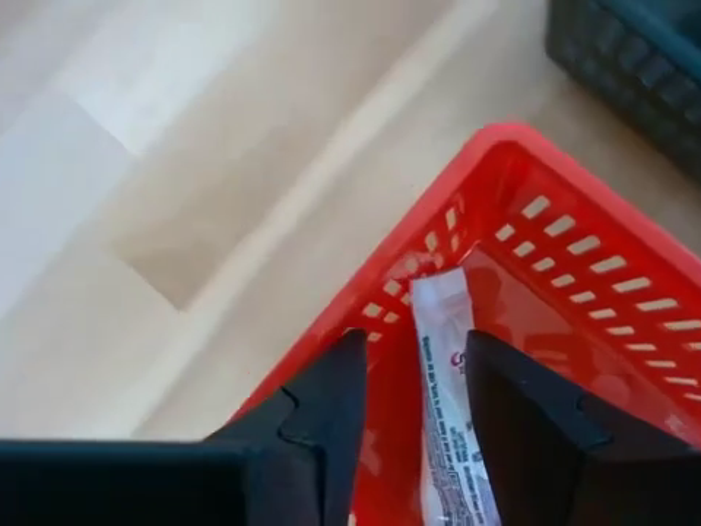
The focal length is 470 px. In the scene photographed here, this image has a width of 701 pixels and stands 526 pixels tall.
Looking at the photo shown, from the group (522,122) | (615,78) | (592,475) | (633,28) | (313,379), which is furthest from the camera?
(522,122)

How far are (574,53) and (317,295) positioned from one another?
0.105 meters

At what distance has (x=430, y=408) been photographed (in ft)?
0.375

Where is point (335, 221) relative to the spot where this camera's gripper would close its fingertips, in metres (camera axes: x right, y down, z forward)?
(-0.020, -0.034, 0.048)

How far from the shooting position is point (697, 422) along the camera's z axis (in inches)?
5.09

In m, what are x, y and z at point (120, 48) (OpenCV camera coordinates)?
(-0.082, -0.077, 0.172)

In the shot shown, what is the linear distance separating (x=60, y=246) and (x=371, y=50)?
12.8cm

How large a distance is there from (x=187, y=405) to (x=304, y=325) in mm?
48

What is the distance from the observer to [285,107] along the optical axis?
0.163m

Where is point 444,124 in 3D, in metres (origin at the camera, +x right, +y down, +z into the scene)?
(0.031, -0.045, 0.155)

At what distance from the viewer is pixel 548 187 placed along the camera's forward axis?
0.097 metres

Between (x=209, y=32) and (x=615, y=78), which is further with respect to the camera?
(x=209, y=32)

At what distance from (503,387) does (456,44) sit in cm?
12.2

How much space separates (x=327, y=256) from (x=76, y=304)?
89mm

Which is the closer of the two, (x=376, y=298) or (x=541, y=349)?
(x=376, y=298)

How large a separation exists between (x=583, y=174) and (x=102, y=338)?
6.13 inches

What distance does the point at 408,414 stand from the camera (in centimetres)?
13.9

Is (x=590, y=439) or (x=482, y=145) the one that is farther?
(x=482, y=145)

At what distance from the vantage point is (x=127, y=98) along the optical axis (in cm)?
17.0

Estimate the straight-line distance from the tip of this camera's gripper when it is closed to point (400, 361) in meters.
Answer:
0.032

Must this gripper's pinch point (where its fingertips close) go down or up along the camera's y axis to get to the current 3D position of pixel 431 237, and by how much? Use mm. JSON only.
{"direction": "up", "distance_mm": 26}

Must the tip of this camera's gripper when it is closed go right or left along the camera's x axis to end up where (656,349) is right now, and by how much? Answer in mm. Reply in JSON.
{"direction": "right", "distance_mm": 65}

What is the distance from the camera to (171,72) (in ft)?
0.555

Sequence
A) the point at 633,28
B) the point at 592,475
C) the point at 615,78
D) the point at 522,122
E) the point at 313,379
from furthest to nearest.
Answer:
the point at 522,122 > the point at 615,78 > the point at 633,28 > the point at 313,379 > the point at 592,475

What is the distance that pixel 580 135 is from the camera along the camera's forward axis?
0.489 ft

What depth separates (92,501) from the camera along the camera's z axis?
3.6 centimetres

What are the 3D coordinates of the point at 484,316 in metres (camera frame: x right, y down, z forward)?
(0.041, 0.016, 0.141)
